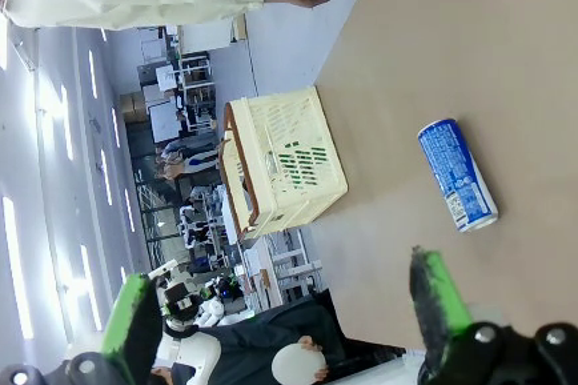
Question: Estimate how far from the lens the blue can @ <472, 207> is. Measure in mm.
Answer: I'd say 517 mm.

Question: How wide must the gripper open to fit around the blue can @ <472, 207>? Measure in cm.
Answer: Just about 5.0 cm.

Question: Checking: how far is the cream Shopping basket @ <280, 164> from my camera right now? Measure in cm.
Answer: 98.2 cm or so.

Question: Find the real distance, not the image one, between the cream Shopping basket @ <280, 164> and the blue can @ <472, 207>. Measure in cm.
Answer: Roughly 51.8 cm in a straight line.

